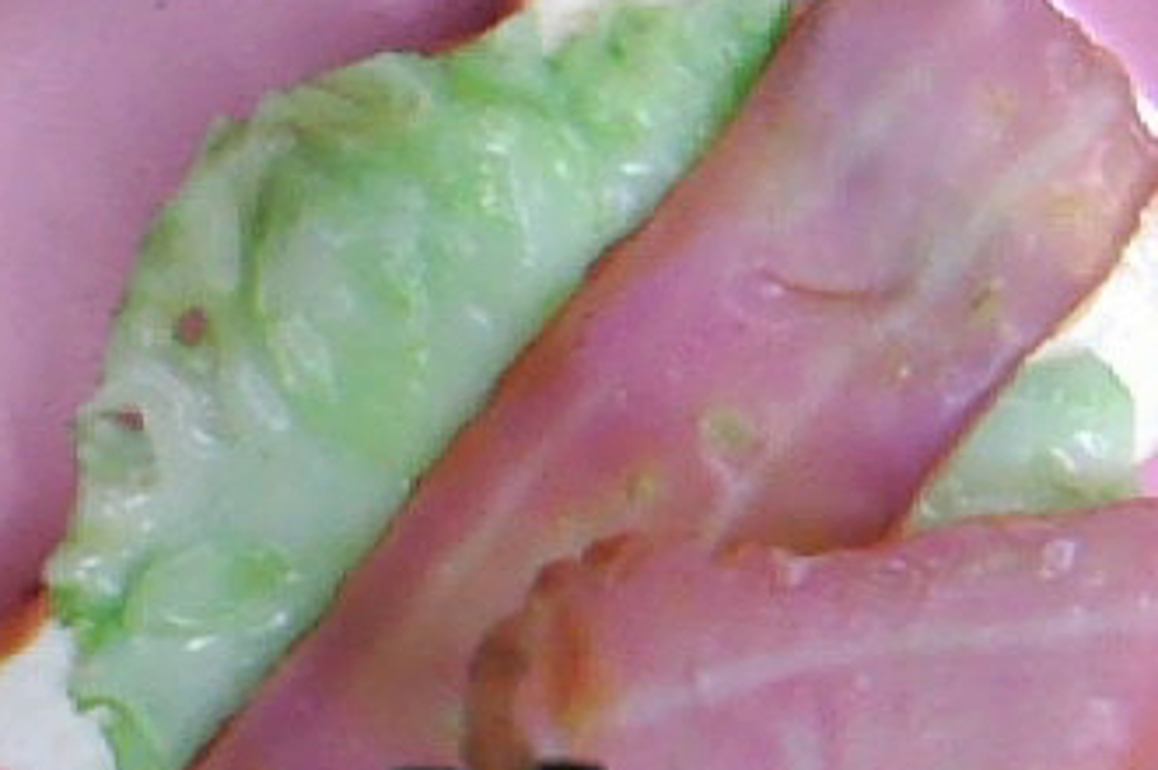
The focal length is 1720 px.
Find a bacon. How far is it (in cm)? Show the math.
Location: (932, 173)
Edge pixels: (541, 337), (783, 544)
Size in pixels = √((783 − 541)² + (544 − 337)²) = 318 px
Actual size ≈ 3.4 cm
Distance from the camera = focal length × actual size / size in pixels = 1720 × 3.4 / 318 = 18.4 cm
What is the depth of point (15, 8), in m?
0.18
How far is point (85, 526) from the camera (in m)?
0.18
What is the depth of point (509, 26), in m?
0.18
